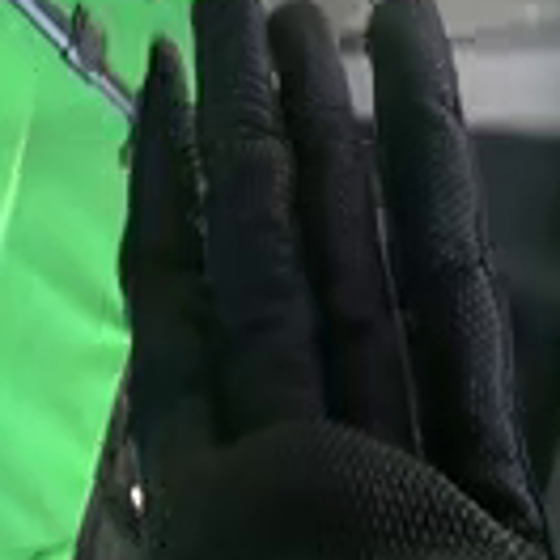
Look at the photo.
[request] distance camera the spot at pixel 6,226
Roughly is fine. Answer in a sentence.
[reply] Relative to the camera, the spot at pixel 6,226 sits at a depth of 42 in.
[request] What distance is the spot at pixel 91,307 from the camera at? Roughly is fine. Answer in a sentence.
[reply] In this image, the depth of the spot at pixel 91,307 is roughly 48 in.
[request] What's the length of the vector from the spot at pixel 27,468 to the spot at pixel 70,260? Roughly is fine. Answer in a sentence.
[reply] The spot at pixel 27,468 and the spot at pixel 70,260 sit about 11 in from each other.
